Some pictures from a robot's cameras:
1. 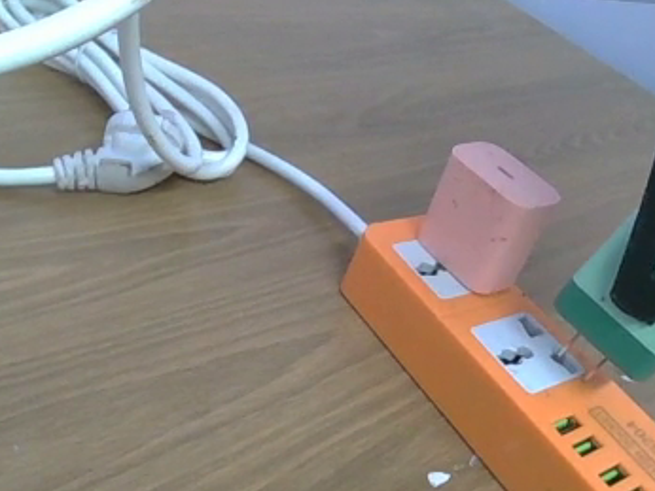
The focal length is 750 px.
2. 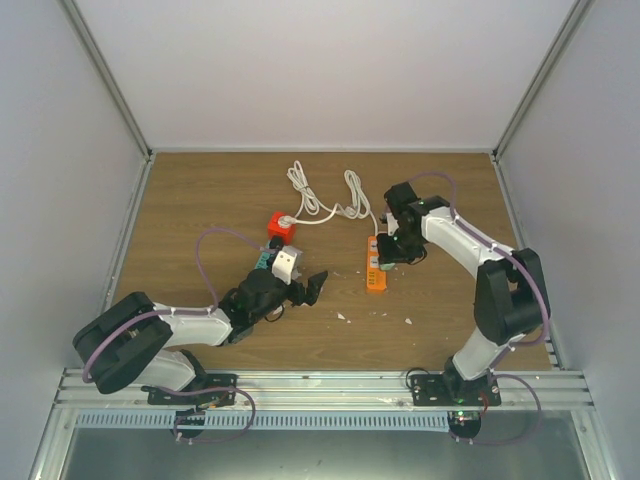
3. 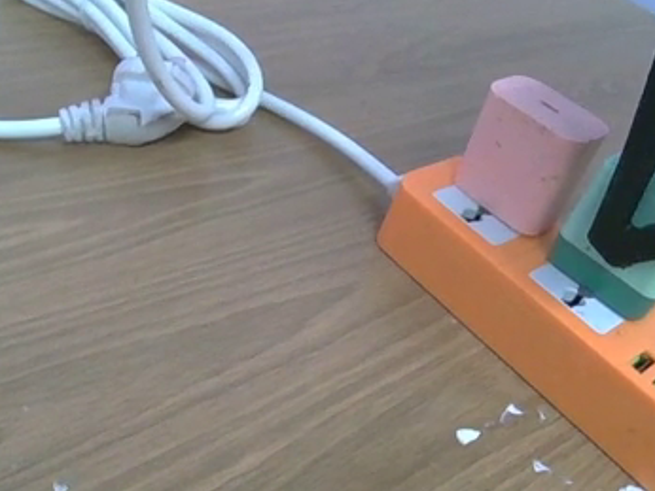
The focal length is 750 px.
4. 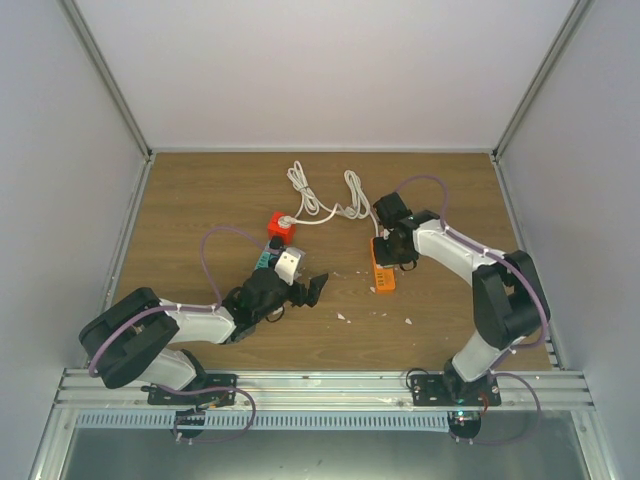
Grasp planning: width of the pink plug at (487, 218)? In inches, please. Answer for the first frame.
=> roughly 1.7 inches
